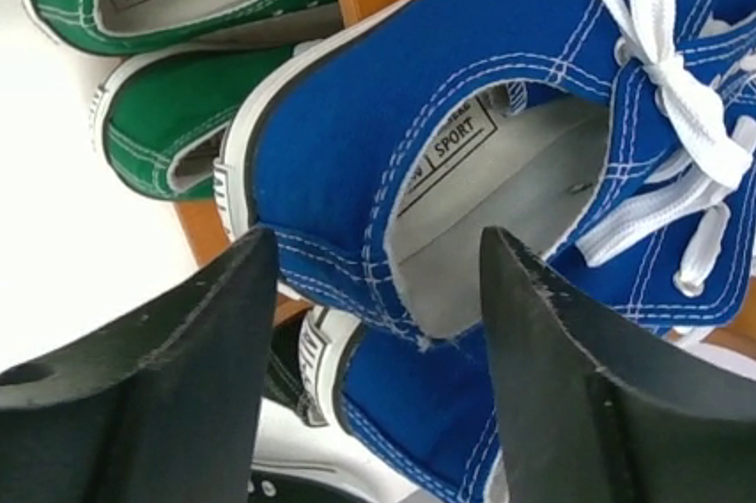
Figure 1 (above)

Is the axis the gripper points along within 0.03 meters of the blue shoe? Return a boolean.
true

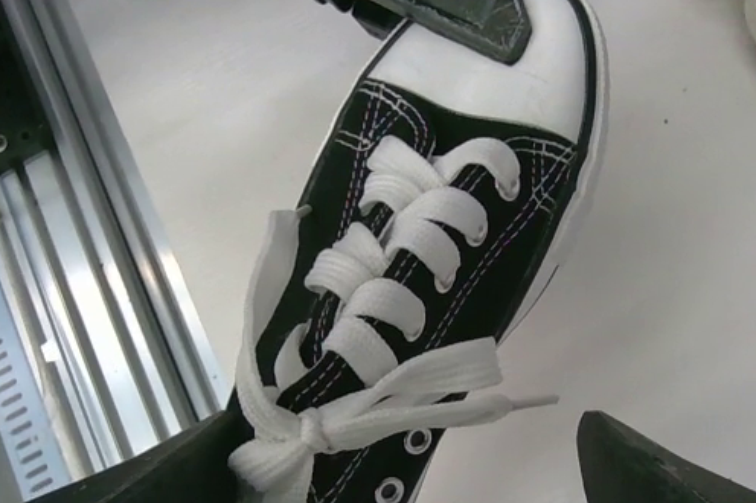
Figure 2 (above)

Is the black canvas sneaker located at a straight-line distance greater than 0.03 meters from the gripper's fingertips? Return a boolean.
true

